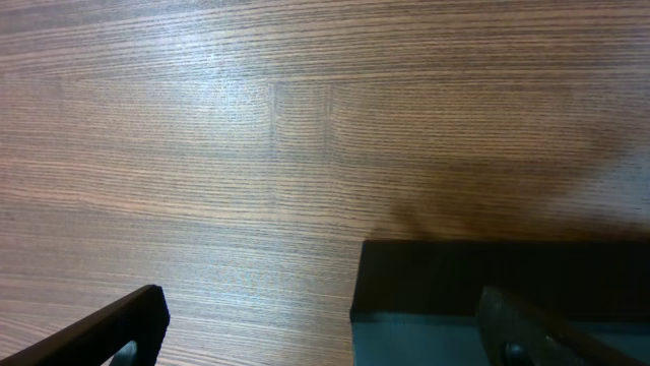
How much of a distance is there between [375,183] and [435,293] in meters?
0.080

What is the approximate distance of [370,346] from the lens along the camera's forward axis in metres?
0.150

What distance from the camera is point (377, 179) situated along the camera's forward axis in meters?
0.212

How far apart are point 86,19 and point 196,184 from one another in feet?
0.435

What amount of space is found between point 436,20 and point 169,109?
0.180 meters

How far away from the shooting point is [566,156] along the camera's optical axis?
0.188 metres

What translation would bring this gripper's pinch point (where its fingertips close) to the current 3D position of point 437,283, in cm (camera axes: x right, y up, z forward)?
(5.7, -1.6, 6.9)

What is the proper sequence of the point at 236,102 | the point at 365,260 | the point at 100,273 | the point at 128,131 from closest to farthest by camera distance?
the point at 365,260 < the point at 236,102 < the point at 128,131 < the point at 100,273

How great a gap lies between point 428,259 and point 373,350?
6.3 centimetres

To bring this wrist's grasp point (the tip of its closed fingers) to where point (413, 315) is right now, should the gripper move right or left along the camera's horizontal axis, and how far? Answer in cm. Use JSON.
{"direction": "right", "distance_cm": 3.9}

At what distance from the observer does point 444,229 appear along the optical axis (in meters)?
0.212

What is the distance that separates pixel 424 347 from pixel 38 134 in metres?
0.309

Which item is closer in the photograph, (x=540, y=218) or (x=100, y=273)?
(x=540, y=218)

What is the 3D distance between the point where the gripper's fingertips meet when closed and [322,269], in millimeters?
144

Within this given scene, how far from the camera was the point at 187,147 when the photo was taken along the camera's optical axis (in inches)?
9.14

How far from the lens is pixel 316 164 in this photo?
217 mm

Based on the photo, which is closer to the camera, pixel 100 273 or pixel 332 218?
pixel 332 218

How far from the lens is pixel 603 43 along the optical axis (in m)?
0.171

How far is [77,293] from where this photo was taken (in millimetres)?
289

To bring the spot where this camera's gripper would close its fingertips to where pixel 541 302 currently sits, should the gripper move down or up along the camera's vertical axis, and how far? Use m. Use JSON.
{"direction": "down", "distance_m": 0.018}

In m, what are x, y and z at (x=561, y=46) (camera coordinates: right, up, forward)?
(0.126, 0.074, 0.174)

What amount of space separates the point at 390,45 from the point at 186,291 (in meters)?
0.237

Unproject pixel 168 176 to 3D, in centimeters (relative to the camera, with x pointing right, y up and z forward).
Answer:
(-11.6, 0.6, 24.1)

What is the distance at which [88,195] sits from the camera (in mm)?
259

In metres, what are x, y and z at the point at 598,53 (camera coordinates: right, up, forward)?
(0.144, 0.069, 0.172)

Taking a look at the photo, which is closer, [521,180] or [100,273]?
[521,180]

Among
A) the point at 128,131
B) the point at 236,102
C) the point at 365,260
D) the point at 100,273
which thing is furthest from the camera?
the point at 100,273
